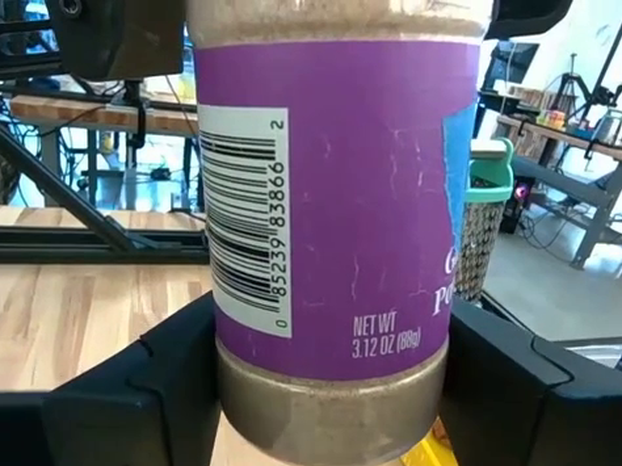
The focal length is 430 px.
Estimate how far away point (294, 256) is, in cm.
6.4
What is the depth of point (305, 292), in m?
0.066
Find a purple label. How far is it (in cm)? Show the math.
Pixel: (336, 118)
Opposite edges: (337, 42), (337, 380)
Apparent span = 380 - 42 = 338 px
Actual span ≈ 5.0 cm
Depth = focal length · actual span / apparent span = 430 · 5.0 / 338 = 6.4 cm
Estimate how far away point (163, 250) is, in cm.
60.2
